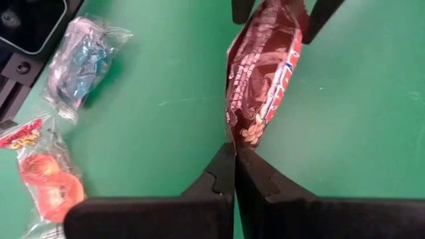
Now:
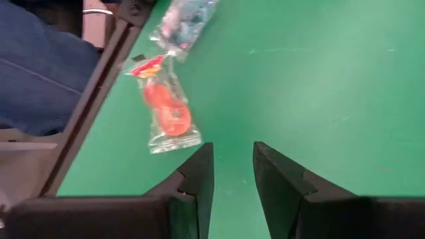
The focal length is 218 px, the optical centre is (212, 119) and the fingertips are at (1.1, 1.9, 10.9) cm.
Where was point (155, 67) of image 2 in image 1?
[32, 133]
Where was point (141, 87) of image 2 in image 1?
[18, 161]
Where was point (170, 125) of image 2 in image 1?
[54, 208]
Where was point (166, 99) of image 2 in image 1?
[49, 174]
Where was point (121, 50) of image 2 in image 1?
[6, 114]
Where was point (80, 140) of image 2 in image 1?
out of view
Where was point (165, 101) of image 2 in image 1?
[48, 177]
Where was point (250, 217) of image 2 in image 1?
out of view
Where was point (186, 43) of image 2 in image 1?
[77, 101]
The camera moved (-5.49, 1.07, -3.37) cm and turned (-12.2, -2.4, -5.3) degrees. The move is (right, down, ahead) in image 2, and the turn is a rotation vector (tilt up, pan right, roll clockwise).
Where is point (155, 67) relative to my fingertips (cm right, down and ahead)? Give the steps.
Match in image 1: (32, 133)
Lens distortion: small
With the camera's turn undone = (32, 133) rotated by (12.2, 2.4, 5.3) degrees = (46, 71)
Disparity in x = 46 − 155 = -109 px
Pixels from centre = 46 − 212 = -166 px
Depth = (focal length × move right − pixels from centre × move ahead) / disparity = (218 × (-5.49) − (-166) × (-3.37)) / (-109) = (-1196.82 − 559.42) / (-109) = -1756.24 / (-109) = 16.1 cm
Right of the camera = (x − centre x) × depth / focal length = (155 − 212) × 16.1 / 218 = -4.2 cm
Down from the camera = (y − centre y) × depth / focal length = (67 − 119) × 16.1 / 218 = -3.8 cm
Offset = (right, down, depth) − fingertips = (-4.2, -3.8, 16.1) − (1.1, 1.9, 10.9) = (-5.3, -5.7, 5.2) cm
If I closed now, would that point be between the fingertips? no
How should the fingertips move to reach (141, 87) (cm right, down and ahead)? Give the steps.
Match in image 1: (18, 161)
Lens distortion: small
With the camera's turn undone = (18, 161) rotated by (12.2, 2.4, 5.3) degrees = (35, 97)
Disparity in x = 35 − 141 = -106 px
Pixels from centre = 35 − 212 = -177 px
Depth = (focal length × move right − pixels from centre × move ahead) / disparity = (218 × (-5.49) − (-177) × (-3.37)) / (-106) = (-1196.82 − 596.49) / (-106) = -1793.31 / (-106) = 16.9 cm
Right of the camera = (x − centre x) × depth / focal length = (141 − 212) × 16.9 / 218 = -5.5 cm
Down from the camera = (y − centre y) × depth / focal length = (87 − 119) × 16.9 / 218 = -2.5 cm
Offset = (right, down, depth) − fingertips = (-5.5, -2.5, 16.9) − (1.1, 1.9, 10.9) = (-6.6, -4.4, 6.0) cm
If I closed now, would that point be between the fingertips? no
